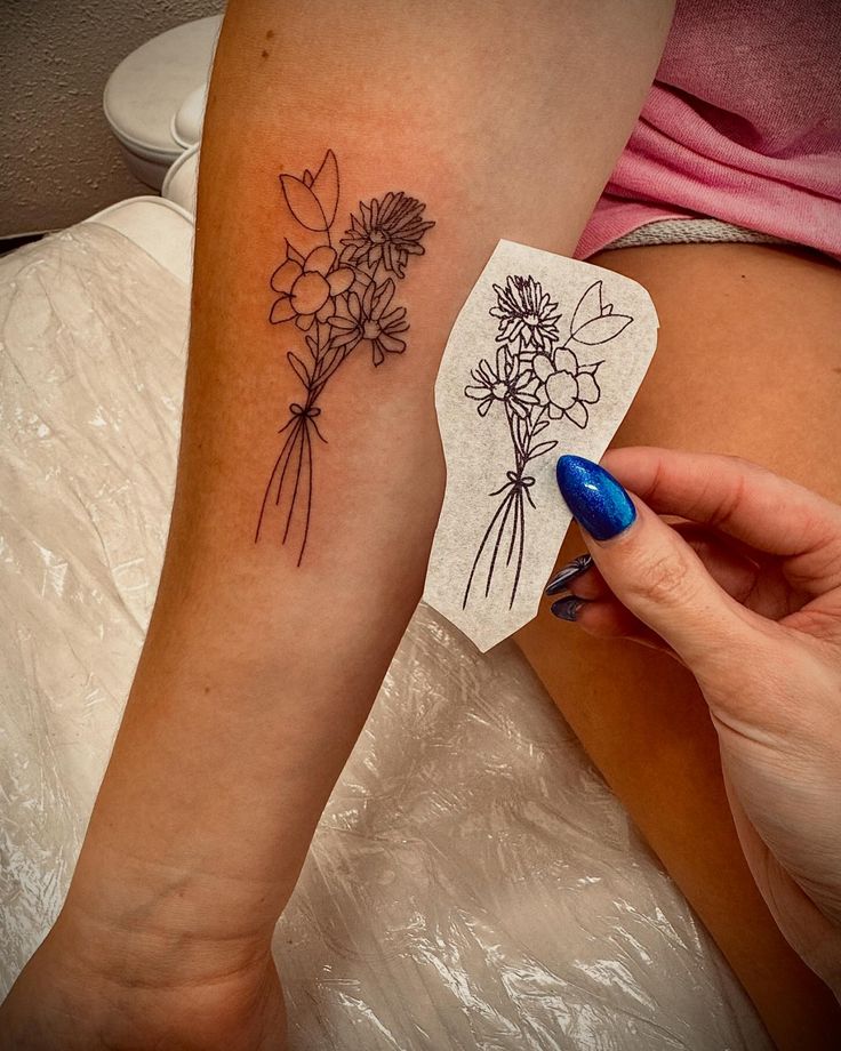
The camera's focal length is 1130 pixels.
The white transfer paper at <523, 419> — depth?
1. 11 centimeters
2. 26 centimeters
3. 17 centimeters
4. 7 centimeters
=> 2
Tell me how far into the scene point <744, 575> sits, measured from the camera.
1. 32 centimeters
2. 9 centimeters
3. 17 centimeters
4. 61 centimeters
=> 1
What distance is point <191, 847> from the camera at?
1. 30 centimeters
2. 60 centimeters
3. 119 centimeters
4. 236 centimeters
=> 1
Can you tell me whether point <671, 176> or point <455, 45> is closer to the camera?
1. point <671, 176>
2. point <455, 45>
=> 2
